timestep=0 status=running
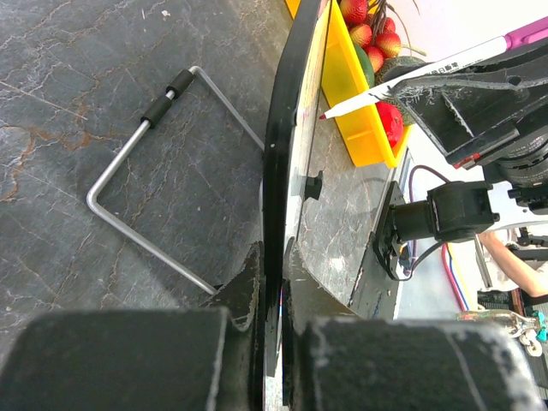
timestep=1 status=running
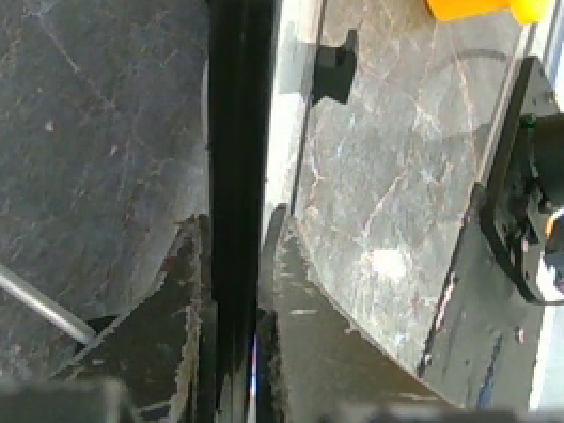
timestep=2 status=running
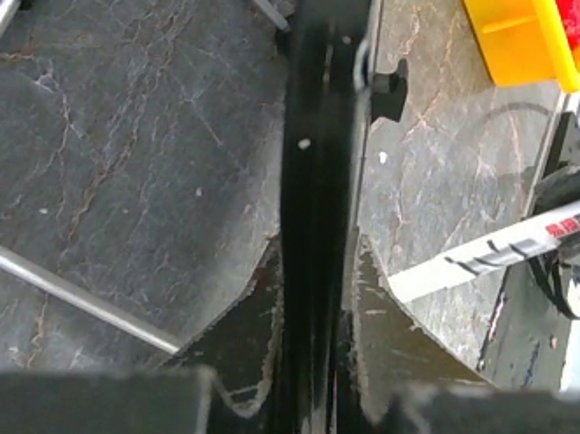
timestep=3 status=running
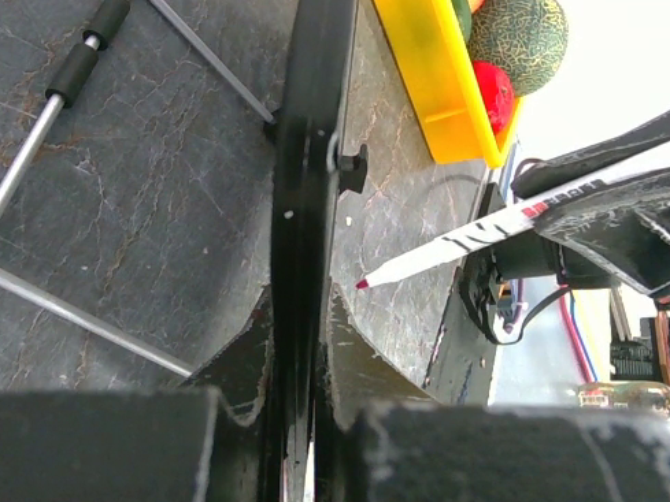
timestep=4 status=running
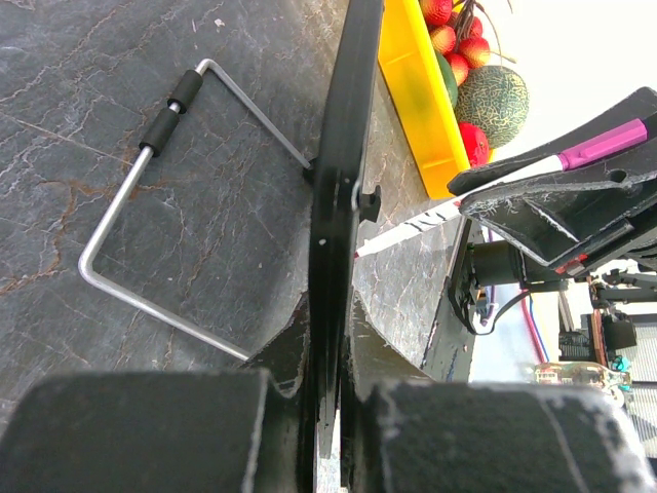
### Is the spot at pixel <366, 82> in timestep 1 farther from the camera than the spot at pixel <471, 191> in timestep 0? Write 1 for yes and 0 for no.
0

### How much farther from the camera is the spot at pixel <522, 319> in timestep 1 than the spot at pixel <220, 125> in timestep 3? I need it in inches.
11 inches

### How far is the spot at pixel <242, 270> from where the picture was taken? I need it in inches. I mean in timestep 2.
around 11 inches

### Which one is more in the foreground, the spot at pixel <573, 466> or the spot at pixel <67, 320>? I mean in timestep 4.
the spot at pixel <573, 466>

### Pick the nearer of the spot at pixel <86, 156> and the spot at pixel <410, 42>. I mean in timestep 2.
the spot at pixel <86, 156>

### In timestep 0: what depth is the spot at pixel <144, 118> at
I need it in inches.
around 9 inches

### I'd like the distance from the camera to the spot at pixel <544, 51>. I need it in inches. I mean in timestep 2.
around 18 inches

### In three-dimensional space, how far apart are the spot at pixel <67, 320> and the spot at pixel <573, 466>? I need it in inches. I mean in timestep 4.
around 7 inches

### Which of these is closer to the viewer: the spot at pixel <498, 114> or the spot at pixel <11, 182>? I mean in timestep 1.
the spot at pixel <11, 182>

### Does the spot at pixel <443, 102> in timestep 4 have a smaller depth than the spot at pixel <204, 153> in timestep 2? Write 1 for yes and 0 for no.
0

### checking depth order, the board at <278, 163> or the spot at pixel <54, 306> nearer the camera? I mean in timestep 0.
the board at <278, 163>

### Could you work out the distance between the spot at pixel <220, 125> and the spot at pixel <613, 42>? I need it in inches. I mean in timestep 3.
around 25 inches

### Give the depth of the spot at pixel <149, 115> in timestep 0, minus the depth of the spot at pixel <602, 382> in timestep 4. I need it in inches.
-22 inches

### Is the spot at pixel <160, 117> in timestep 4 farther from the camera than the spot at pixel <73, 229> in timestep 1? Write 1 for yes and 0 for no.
0

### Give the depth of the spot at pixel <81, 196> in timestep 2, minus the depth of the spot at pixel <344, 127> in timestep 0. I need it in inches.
-11 inches

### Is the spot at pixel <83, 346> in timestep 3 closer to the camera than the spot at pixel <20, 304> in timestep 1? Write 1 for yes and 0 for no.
1

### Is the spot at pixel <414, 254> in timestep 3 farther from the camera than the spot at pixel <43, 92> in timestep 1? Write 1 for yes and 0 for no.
0

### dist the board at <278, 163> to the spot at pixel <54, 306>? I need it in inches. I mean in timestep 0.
around 6 inches

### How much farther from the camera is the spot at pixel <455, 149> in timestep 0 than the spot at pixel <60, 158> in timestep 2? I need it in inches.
2 inches

